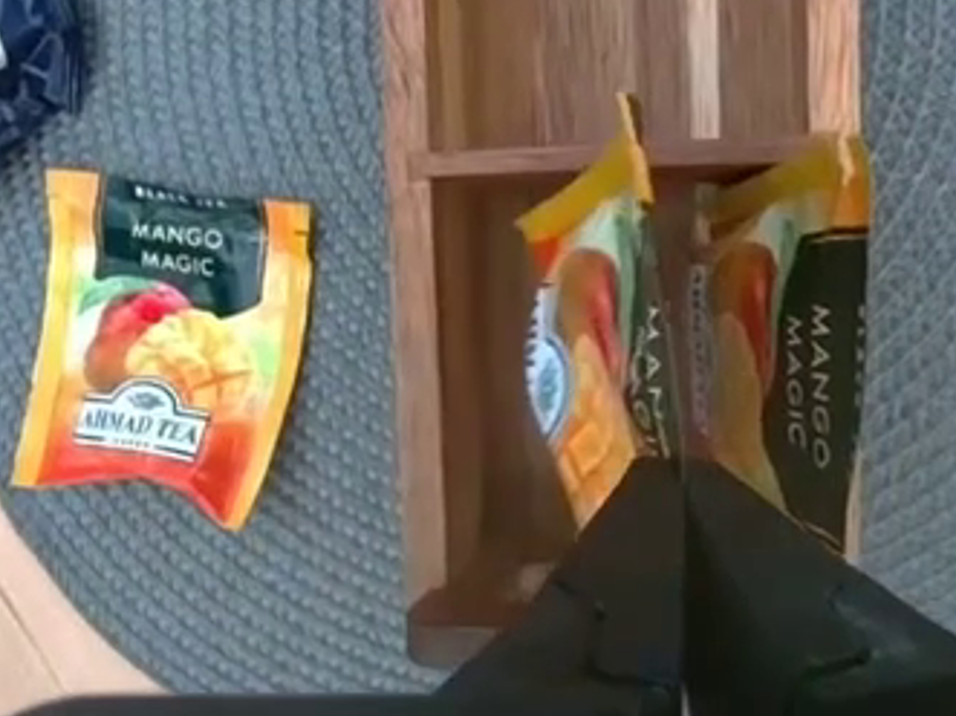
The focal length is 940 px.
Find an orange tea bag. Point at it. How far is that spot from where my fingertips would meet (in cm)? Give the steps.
Where the fingertips would meet: at (674, 500), depth ≈ 10.9 cm
Orange tea bag: at (177, 267), depth ≈ 21.7 cm
Ahead = object depth − fingertip depth = 21.7 − 10.9 = 10.8 cm
Right of the fingertips ≈ -10.5 cm
Down from the fingertips ≈ -3.6 cm
Total distance = √(ahead² + right² + down²) = √(10.8² + (-10.5)² + (-3.6)²) = 15.5 cm
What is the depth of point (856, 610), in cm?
6.9
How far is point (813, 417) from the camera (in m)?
0.13
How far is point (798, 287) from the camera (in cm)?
13.3
